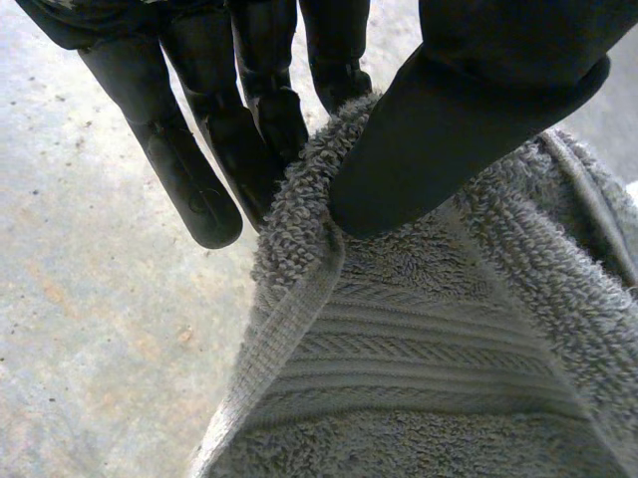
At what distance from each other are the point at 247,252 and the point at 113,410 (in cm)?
32.0

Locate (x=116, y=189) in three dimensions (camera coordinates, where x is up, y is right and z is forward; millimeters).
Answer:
(90, -346, 661)

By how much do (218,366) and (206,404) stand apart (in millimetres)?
60

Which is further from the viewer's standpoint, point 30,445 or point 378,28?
point 378,28

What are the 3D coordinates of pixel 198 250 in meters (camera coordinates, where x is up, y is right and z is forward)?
(-0.014, -0.207, 0.670)

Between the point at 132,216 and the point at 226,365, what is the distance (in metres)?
0.297

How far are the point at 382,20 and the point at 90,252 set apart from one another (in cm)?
78.6

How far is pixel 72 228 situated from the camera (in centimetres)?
63.3

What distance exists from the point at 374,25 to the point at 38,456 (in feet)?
3.347

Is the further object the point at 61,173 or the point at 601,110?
the point at 601,110

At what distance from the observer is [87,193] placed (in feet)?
2.130

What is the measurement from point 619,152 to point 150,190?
107.1cm

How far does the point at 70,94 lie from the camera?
2.225 feet

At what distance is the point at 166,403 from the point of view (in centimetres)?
61.0

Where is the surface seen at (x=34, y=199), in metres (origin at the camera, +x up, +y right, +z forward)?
(0.070, -0.464, 0.630)

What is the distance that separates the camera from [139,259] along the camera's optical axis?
0.646 m

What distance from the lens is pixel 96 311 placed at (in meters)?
0.615

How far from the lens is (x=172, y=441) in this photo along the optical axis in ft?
1.973

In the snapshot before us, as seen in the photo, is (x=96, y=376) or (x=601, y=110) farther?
(x=601, y=110)

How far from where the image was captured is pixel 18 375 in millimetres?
575

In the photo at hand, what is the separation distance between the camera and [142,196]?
66.7 cm
